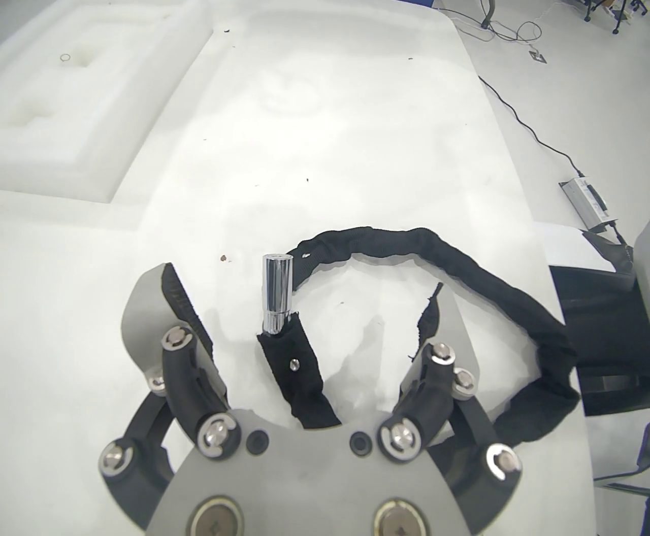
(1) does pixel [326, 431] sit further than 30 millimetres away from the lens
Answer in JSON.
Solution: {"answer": true}
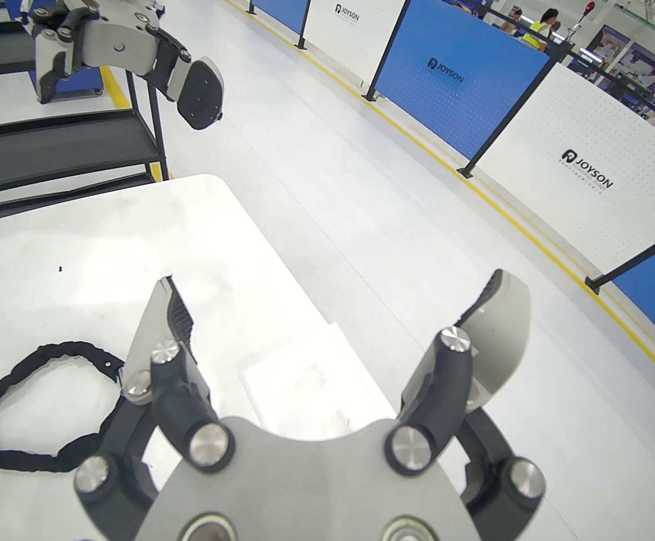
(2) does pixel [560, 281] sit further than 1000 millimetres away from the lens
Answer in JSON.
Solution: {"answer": true}
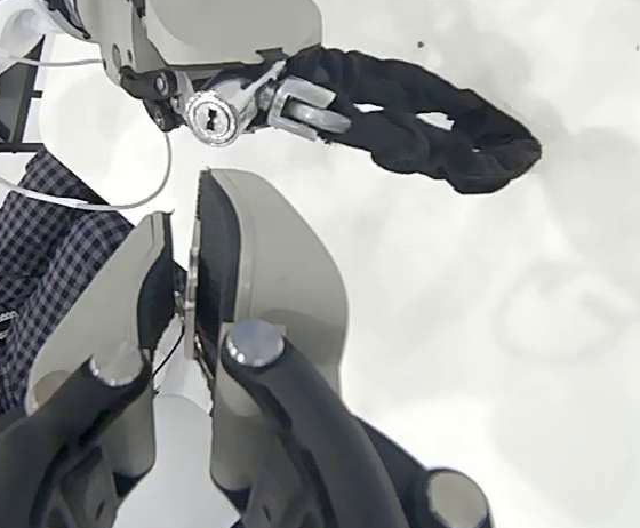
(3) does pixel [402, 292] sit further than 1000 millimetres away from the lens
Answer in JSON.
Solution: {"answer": false}
